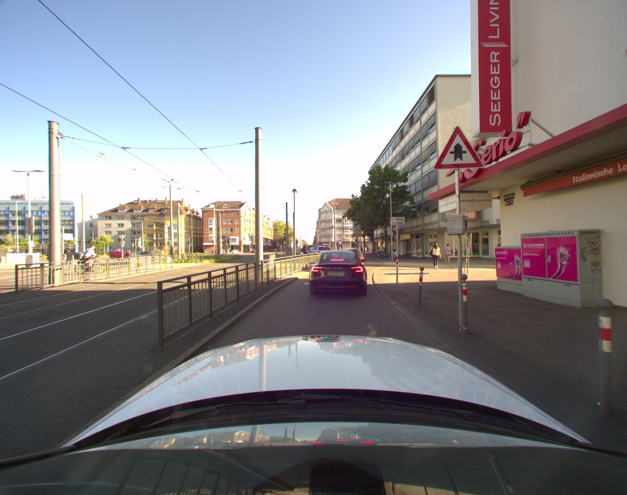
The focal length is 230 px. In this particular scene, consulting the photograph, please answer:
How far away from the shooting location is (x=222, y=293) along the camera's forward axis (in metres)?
5.27

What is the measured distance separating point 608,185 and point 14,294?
1663 centimetres

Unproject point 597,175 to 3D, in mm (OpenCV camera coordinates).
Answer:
(5857, -1466, 4910)

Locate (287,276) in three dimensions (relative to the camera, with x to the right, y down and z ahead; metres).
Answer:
(-1.47, 1.43, 11.19)

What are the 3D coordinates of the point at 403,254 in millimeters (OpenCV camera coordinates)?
(13118, 1290, 36064)

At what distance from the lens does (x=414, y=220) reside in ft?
104

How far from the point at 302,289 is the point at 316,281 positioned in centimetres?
146

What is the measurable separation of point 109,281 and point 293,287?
27.9 feet

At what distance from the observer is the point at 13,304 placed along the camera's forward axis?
21.0 feet

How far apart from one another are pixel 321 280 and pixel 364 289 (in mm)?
1464

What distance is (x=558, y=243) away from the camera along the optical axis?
560 cm

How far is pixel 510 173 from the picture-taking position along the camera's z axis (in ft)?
20.6

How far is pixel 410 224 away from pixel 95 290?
3271 cm

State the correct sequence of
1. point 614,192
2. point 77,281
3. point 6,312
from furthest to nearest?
point 77,281 → point 6,312 → point 614,192

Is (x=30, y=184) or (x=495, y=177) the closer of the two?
(x=495, y=177)

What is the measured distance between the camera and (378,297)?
715cm

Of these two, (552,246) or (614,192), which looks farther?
(552,246)

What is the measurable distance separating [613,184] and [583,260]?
1.66m

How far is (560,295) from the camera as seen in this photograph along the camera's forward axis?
5.57 metres

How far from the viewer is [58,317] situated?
16.5 feet

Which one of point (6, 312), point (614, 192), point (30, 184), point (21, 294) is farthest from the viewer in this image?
point (30, 184)

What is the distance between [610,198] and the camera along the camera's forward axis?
5.00m

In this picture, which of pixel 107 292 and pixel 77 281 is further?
pixel 77 281
